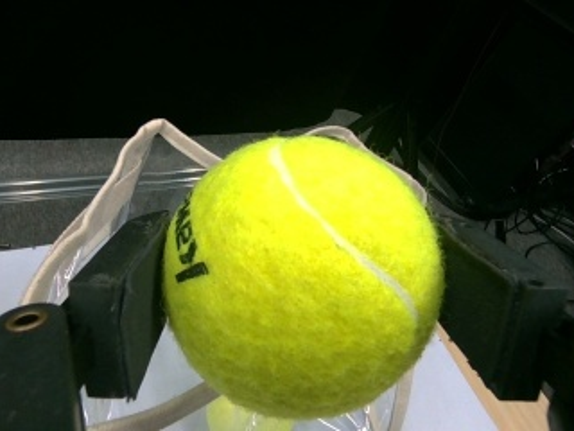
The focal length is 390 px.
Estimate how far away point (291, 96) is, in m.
1.378
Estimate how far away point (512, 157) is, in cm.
134.6
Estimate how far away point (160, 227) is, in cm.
9.0
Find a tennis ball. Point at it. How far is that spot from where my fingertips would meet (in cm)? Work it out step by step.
Where the fingertips would meet: at (293, 237), depth: about 11.2 cm
Tennis ball: at (304, 264), depth: about 6.9 cm
Forward = object depth - fingertip depth = 6.9 - 11.2 = -4.3 cm
Right of the fingertips: about -0.2 cm
Down from the fingertips: about 0.2 cm
Total distance = sqrt(forward^2 + right^2 + down^2) = sqrt((-4.3)^2 + (-0.2)^2 + 0.2^2) = 4.3 cm
